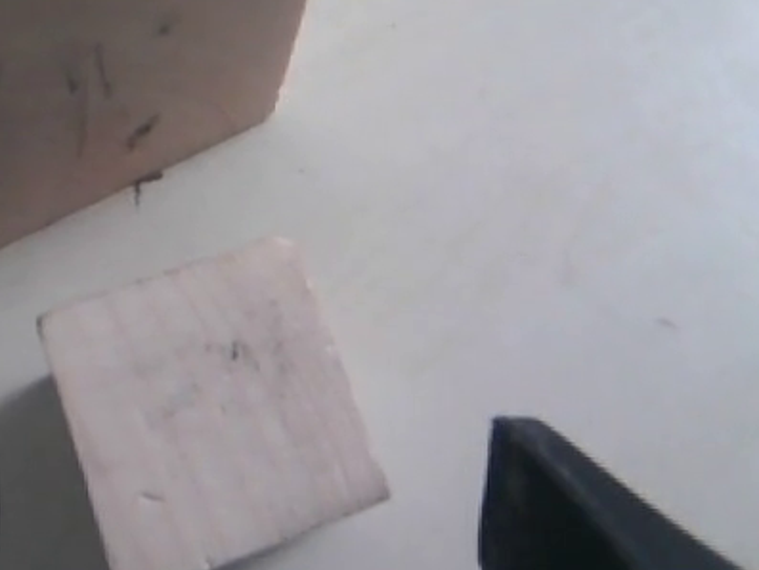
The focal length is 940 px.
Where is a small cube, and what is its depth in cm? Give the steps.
Pixel: (216, 425)
Opposite edges: (157, 277), (258, 552)
Apparent size = sqrt((258 - 157)**2 + (552 - 277)**2) = 293 px
Actual size ~ 3.9 cm
Depth = focal length * actual size / apparent size = 940 * 3.9 / 293 = 12.5 cm
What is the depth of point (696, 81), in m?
0.20
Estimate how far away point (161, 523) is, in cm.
12.2
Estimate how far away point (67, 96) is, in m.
0.14
